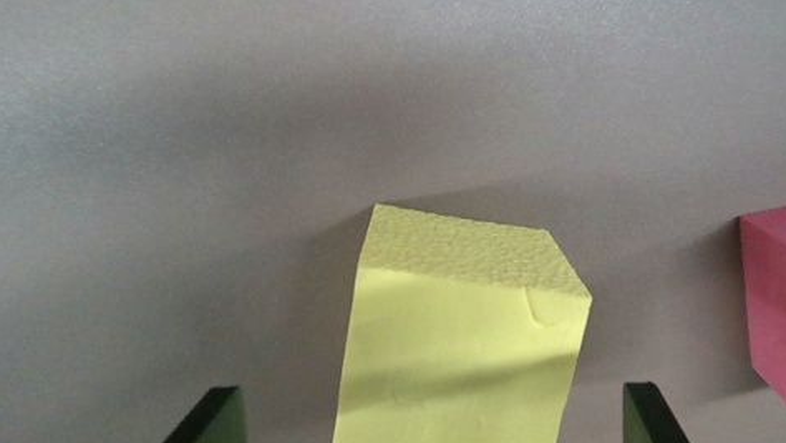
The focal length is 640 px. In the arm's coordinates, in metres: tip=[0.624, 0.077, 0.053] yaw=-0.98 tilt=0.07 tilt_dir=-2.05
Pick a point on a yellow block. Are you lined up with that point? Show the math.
Yellow block: at (468, 317)
Going straight down, the gripper lands at: (436, 392)
Error right in the picture ≈ 0.008 m
Error up in the picture ≈ 0.020 m
Picture right, in the arm's axes = (cos(yaw), sin(yaw)) = (cos(-0.98), sin(-0.98)) = (0.557, -0.830)
Picture up, in the arm's axes = (-sin(yaw), cos(yaw)) = (0.830, 0.557)
Move = error right × picture right + error up × picture up = 0.008 × (0.557, -0.830) + 0.020 × (0.830, 0.557) = (0.021, 0.005) m
Target = tip + move = (0.624, 0.077) + (0.021, 0.005) = (0.645, 0.082) m
Distance to move = √(0.021² + 0.005²) = 0.022 m
Lined up (within 0.02 m)? 0.022 ≥ 0.02, so no
